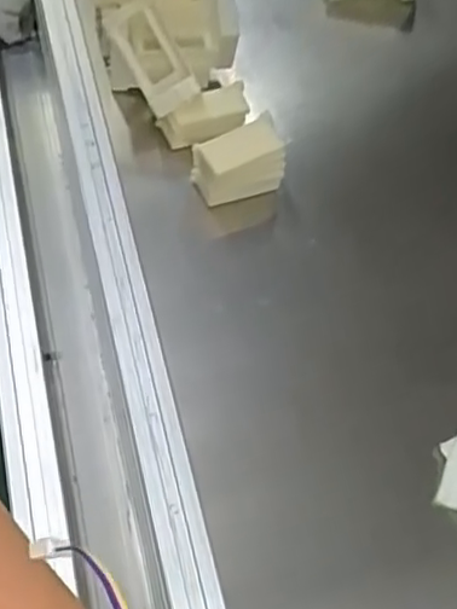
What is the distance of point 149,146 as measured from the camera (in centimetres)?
79.1

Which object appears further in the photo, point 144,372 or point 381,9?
point 381,9

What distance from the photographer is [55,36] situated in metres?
0.590

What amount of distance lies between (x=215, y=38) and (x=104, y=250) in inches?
12.99

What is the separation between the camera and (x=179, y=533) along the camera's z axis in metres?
0.393

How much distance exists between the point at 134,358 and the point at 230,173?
0.270m

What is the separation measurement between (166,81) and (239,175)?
0.136 m

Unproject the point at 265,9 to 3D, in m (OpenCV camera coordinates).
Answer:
(0.039, -0.328, 0.867)

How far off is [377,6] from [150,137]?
335 millimetres

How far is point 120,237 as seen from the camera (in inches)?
19.55

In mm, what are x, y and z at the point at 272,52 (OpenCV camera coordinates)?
(45, -263, 811)

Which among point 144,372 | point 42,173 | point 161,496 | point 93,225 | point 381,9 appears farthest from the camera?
point 381,9

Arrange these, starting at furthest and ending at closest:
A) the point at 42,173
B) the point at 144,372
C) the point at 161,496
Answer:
the point at 42,173, the point at 144,372, the point at 161,496

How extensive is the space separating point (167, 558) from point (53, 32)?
41.8 cm

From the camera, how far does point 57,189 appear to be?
0.688 meters

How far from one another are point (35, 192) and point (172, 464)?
391 mm

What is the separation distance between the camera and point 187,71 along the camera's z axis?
0.751m

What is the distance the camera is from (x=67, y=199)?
671 mm

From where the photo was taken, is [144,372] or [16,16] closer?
[144,372]

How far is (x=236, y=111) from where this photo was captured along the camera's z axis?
72.0 centimetres

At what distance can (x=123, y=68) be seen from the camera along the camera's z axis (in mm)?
756

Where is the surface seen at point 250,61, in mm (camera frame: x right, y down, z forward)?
(22, -251, 800)

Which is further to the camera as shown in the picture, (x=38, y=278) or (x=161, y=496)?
(x=38, y=278)
